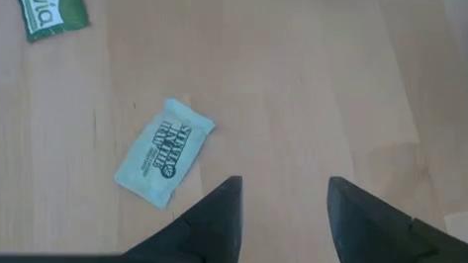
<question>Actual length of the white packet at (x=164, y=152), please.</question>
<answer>Tip to tip, the white packet at (x=164, y=152) measures about 5.7 cm.</answer>
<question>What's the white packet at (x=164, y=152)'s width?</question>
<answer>To fit around the white packet at (x=164, y=152), the fingers should spread 3.5 cm.</answer>
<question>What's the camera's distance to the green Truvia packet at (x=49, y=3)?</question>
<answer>The green Truvia packet at (x=49, y=3) has a depth from the camera of 20.3 cm.</answer>
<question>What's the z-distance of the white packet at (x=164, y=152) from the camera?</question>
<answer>Along the camera's viewing axis, the white packet at (x=164, y=152) is 18.6 cm out.</answer>
